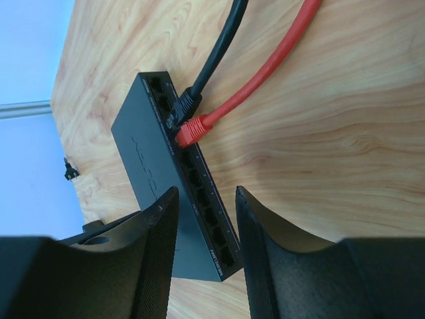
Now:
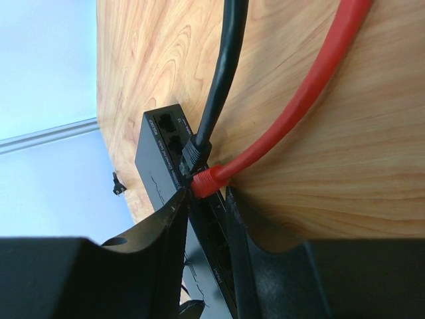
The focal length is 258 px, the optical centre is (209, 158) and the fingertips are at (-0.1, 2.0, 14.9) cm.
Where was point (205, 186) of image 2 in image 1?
[192, 132]
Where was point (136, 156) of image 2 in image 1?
[115, 121]
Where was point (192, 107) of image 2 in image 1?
[180, 74]
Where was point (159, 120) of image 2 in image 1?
[150, 81]
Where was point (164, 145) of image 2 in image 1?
[154, 102]
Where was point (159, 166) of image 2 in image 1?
[145, 122]
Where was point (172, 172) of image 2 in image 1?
[161, 124]
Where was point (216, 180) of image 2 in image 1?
[203, 125]
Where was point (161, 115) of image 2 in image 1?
[152, 77]
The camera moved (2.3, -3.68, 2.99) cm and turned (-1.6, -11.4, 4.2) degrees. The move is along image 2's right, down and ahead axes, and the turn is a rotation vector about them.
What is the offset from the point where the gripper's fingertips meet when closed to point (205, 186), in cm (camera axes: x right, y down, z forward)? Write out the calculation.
Match in image 1: (192, 132)
Lens distortion: small
Corrected for the turn = (192, 132) rotated by (1.6, 11.4, -4.2) degrees = (241, 124)
Parallax in y = 124 − 186 = -62 px
Pixels from centre = 124 − 158 = -34 px
Depth = (focal length × move down − pixels from centre × move ahead) ÷ parallax = (258 × (-3.68) − (-34) × 2.99) ÷ (-62) = (-949.44 − (-101.66)) ÷ (-62) = -847.78 ÷ (-62) = 13.7 cm
Right of the camera = (x − centre x) × depth ÷ focal length = (205 − 209) × 13.7 ÷ 258 = -0.2 cm
Down from the camera = (y − centre y) × depth ÷ focal length = (186 − 158) × 13.7 ÷ 258 = 1.5 cm
From the fingertips = (right, down, depth) − fingertips = (-0.2, 1.5, 13.7) − (-0.1, 2.0, 14.9) = (-0.1, -0.5, -1.2) cm
Would the fingertips close on that exact spot? maybe
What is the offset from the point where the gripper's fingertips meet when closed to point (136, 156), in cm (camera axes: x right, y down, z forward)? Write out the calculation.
Match in image 1: (115, 121)
Lens distortion: small
Corrected for the turn = (115, 121) rotated by (1.6, 11.4, -4.2) degrees = (167, 121)
Parallax in y = 121 − 156 = -35 px
Pixels from centre = 121 − 158 = -37 px
Depth = (focal length × move down − pixels from centre × move ahead) ÷ parallax = (258 × (-3.68) − (-37) × 2.99) ÷ (-35) = (-949.44 − (-110.63)) ÷ (-35) = -838.81 ÷ (-35) = 24.0 cm
Right of the camera = (x − centre x) × depth ÷ focal length = (136 − 209) × 24.0 ÷ 258 = -6.8 cm
Down from the camera = (y − centre y) × depth ÷ focal length = (156 − 158) × 24.0 ÷ 258 = -0.2 cm
From the fingertips = (right, down, depth) − fingertips = (-6.8, -0.2, 24.0) − (-0.1, 2.0, 14.9) = (-6.7, -2.2, 9.1) cm
Would the fingertips close on that exact spot? no
